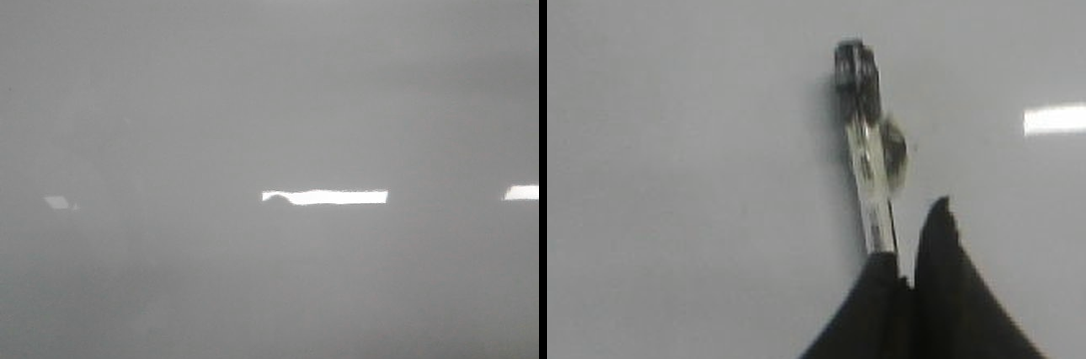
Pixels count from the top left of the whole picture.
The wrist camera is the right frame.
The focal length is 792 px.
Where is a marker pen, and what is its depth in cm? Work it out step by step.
Position in the image: (869, 149)
Edge pixels: (851, 41), (896, 246)
Size in the image = sqrt((896 - 851)^2 + (246 - 41)^2) = 210 px
Physical size ≈ 10.1 cm
Distance from the camera = focal length * physical size / size in the image = 792 * 10.1 / 210 = 38.1 cm
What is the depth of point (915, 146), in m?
0.40
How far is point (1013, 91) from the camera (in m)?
0.40
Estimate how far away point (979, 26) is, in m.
0.40
